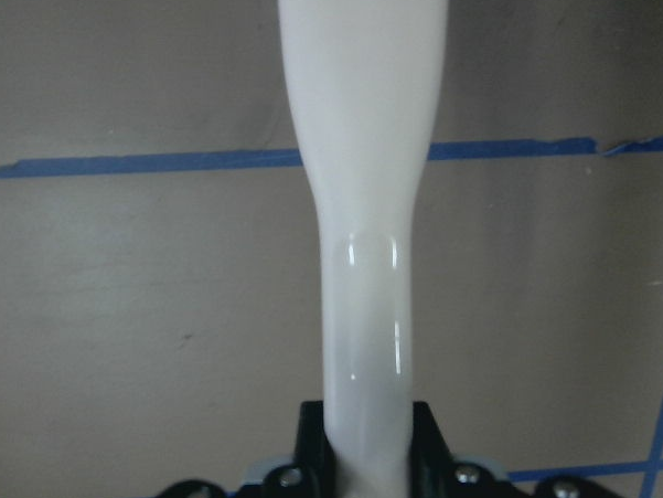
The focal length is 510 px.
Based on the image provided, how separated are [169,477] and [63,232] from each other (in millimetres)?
187

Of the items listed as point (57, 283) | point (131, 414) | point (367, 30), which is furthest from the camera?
point (131, 414)

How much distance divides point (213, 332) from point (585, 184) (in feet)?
0.81

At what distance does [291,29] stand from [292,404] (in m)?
0.28

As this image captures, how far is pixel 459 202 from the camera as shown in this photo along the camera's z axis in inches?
12.01

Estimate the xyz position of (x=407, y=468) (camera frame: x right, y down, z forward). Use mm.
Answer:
(18, 53, 122)

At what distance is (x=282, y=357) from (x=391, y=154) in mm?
246

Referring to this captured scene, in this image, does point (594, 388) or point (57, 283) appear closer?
point (57, 283)

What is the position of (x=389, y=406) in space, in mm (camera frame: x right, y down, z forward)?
(13, 36, 116)

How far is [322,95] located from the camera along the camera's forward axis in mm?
108

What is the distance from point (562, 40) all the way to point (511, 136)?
2.22 inches

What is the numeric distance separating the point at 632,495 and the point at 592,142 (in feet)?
0.92

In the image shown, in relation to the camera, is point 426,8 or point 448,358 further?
point 448,358

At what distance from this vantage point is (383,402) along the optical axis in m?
0.12

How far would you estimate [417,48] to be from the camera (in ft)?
0.35

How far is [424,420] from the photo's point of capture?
0.14 meters

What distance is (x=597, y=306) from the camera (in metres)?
0.34

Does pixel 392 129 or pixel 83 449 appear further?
pixel 83 449

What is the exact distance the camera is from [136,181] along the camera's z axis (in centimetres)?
28.8

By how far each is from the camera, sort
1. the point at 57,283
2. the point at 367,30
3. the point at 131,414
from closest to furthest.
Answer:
the point at 367,30 < the point at 57,283 < the point at 131,414

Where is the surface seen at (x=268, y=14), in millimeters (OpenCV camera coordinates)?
(-33, -121, 264)

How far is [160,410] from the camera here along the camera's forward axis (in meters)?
0.34

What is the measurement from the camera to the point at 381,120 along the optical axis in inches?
4.22
